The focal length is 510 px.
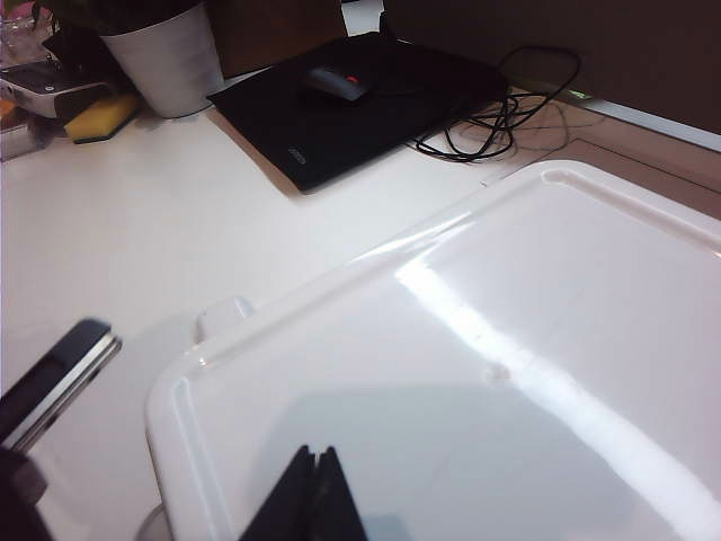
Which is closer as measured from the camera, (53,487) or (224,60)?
(53,487)

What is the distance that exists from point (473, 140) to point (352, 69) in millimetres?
235

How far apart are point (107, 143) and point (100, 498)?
607 mm

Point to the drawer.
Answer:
(507, 373)

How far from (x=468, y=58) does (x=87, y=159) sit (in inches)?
21.60

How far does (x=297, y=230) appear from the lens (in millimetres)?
482

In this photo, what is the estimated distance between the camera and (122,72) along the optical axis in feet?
2.824

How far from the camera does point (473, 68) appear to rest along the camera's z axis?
61.1 cm

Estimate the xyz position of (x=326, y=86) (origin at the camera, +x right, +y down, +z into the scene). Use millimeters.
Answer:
(-49, -220, 620)

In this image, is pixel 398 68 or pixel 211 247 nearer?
pixel 211 247

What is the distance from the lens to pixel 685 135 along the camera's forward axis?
0.445m

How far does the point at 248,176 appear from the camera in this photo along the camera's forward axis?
587 mm

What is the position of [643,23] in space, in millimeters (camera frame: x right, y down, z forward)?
(215, -191, 398)

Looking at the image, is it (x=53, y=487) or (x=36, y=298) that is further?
(x=36, y=298)

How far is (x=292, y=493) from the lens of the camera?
84 mm

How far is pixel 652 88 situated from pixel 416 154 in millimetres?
218

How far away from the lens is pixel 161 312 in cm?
43.7

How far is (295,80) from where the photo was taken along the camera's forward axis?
0.708 m
